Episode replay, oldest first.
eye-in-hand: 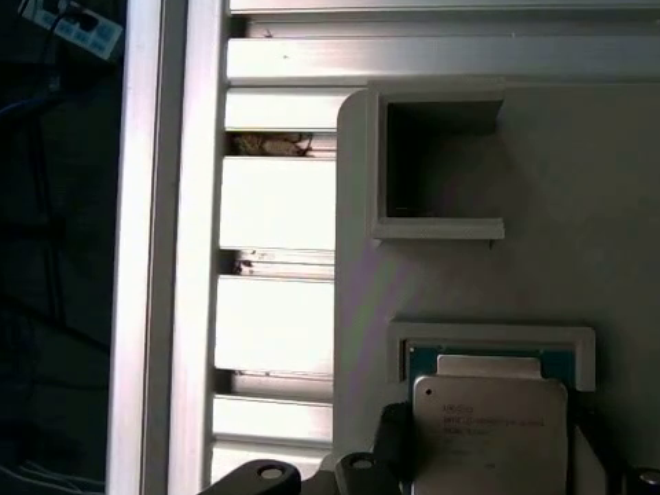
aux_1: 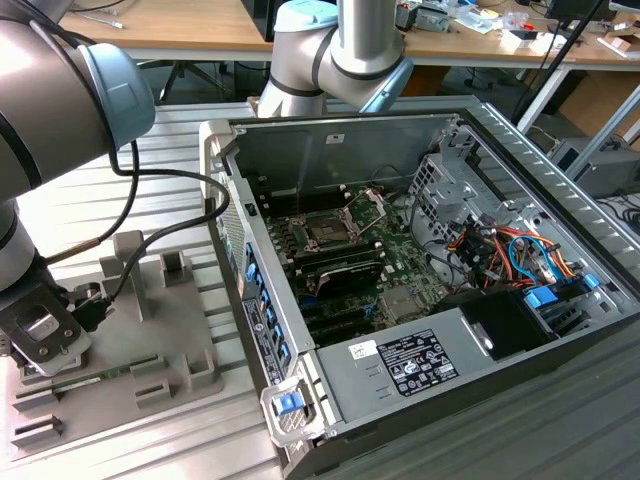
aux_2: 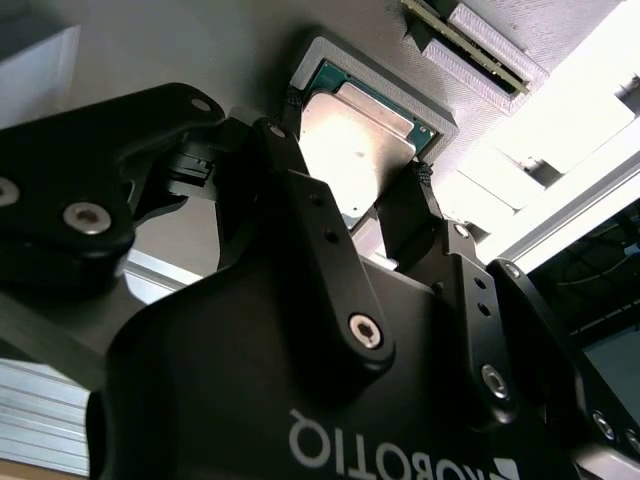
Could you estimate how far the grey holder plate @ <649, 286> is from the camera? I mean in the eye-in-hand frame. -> 15.2 centimetres or so.
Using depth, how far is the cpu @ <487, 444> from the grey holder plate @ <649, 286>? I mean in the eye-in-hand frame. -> Roughly 6.6 centimetres in a straight line.
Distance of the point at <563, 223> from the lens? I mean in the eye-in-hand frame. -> I'd say 16.0 centimetres.
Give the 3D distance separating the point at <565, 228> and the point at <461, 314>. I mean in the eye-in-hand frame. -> The distance is about 4.1 centimetres.
